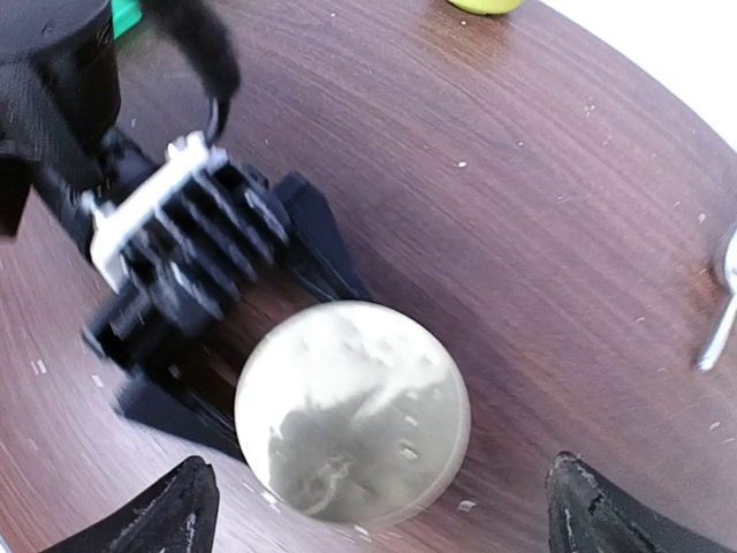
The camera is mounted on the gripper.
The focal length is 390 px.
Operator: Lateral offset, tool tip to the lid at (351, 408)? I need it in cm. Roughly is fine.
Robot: Left by 1 cm.
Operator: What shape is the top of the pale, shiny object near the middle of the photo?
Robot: Its top is round.
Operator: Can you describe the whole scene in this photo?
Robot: A black robotic gripper with a white part reaches in from the upper left, with its fingers at a pale, shiny object on a brown wood-grain surface. A metallic spoon-like item is partly visible at the right edge, and bits of a yellow-green object and a green object show along the top. Two dark fingertips poke in from the bottom edge.
